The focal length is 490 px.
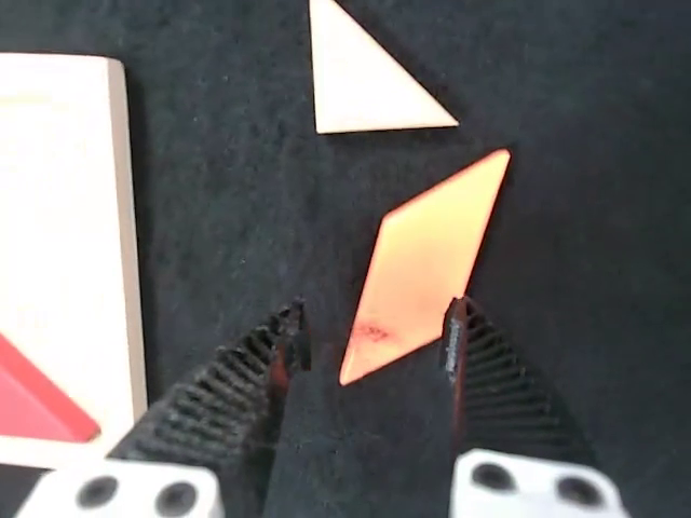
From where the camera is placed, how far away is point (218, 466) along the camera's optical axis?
0.267 ft

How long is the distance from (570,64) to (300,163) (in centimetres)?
7.4

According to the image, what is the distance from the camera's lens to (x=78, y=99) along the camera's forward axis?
130 mm

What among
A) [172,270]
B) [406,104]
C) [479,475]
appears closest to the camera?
[479,475]

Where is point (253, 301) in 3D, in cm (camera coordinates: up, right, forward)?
(-1.5, -2.6, 14.5)

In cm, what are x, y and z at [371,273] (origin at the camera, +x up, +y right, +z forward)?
(-0.6, 0.9, 13.4)

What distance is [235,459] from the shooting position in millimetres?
82

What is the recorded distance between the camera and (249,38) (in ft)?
0.42

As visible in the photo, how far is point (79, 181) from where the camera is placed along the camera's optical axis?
0.452 feet

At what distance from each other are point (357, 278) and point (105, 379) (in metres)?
0.08

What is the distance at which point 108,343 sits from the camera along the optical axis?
0.485ft

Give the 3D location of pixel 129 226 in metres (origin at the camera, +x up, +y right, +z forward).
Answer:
(0.007, -0.059, 0.139)

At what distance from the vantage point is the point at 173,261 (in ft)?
0.47

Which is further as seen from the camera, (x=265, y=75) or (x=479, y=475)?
(x=265, y=75)

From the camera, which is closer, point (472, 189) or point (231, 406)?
point (231, 406)

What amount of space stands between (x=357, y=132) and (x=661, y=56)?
0.08 meters

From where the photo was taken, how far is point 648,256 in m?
0.14

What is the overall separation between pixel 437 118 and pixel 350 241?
4.1cm

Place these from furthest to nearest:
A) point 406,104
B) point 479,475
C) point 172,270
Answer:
point 172,270 → point 406,104 → point 479,475

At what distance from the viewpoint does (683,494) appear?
15.2 centimetres

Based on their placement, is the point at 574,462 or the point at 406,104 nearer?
the point at 574,462

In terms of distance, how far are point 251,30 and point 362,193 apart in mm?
51

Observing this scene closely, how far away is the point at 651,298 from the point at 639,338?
0.040ft
